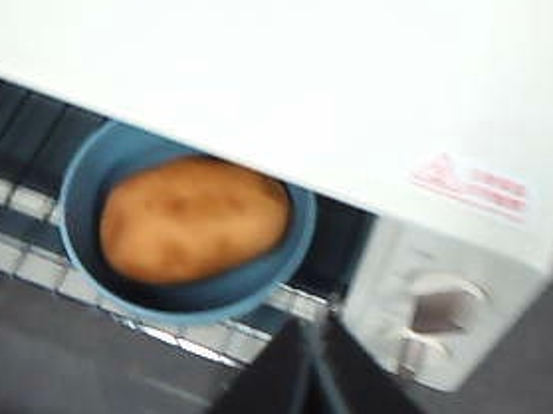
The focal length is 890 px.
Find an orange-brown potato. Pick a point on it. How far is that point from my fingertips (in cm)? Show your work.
Where the fingertips would meet: pixel (318, 337), depth ≈ 13.4 cm
Orange-brown potato: pixel (195, 216), depth ≈ 40.8 cm
Forward = object depth - fingertip depth = 40.8 - 13.4 = 27.4 cm
Right of the fingertips ≈ -5.6 cm
Down from the fingertips ≈ -0.2 cm
Straight-line distance = √(forward² + right² + down²) = √(27.4² + (-5.6)² + (-0.2)²) = 28.0 cm
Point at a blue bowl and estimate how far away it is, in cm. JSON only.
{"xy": [119, 149], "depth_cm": 42.7}
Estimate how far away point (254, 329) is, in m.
0.507
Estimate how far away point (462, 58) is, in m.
0.402
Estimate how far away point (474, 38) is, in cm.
40.9
